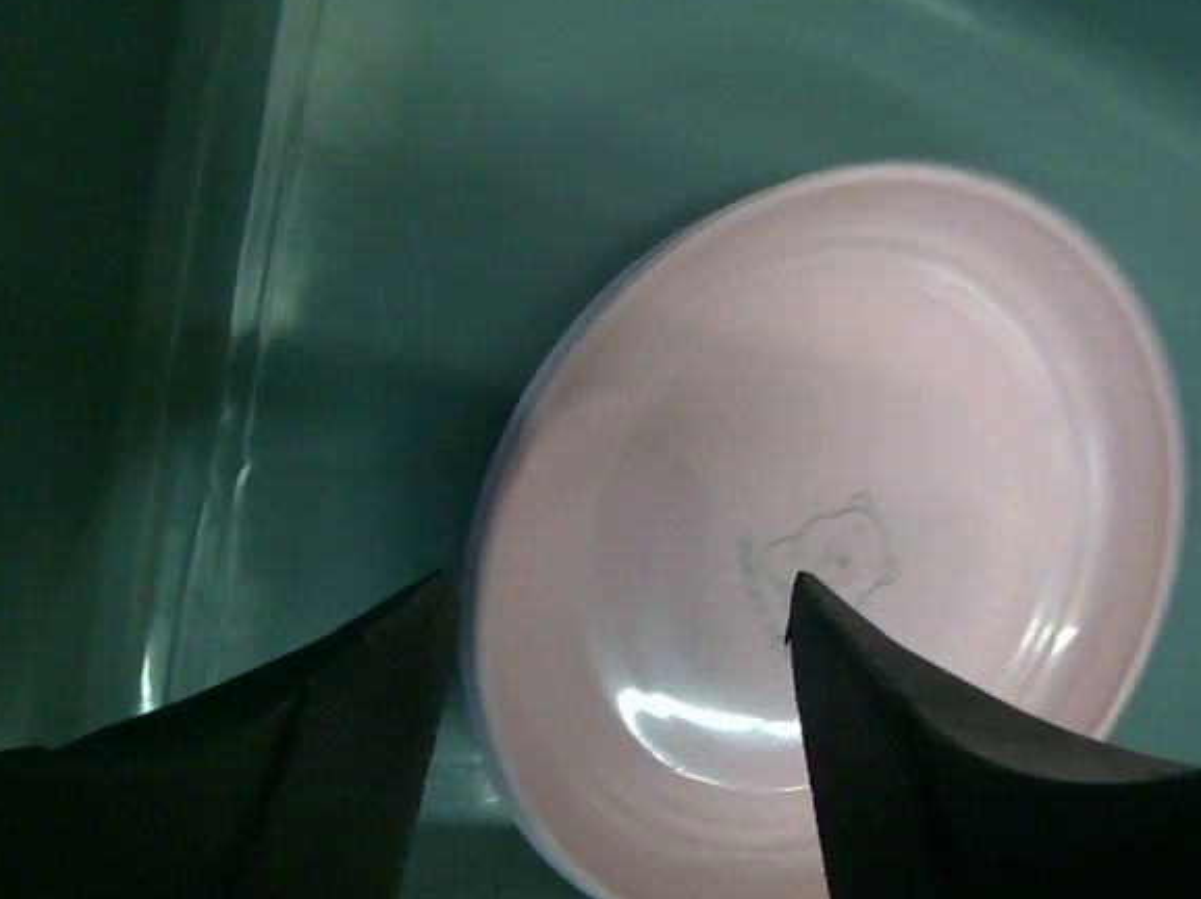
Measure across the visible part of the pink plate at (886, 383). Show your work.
Real size ≈ 19.3 cm
Edges: (500, 769), (1138, 305)
Apparent size = √((1138 - 500)² + (769 - 305)²) = 789 px
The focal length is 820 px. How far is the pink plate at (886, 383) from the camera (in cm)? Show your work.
Depth = focal length × real size / apparent size = 820 × 19.3 / 789 = 20.1 cm
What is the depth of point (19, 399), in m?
0.142
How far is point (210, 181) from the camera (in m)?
0.159
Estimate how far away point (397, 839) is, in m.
0.117
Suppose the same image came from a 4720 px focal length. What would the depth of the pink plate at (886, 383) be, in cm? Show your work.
Depth = focal length × real size / apparent size = 4720 × 19.3 / 789 = 115.5 cm
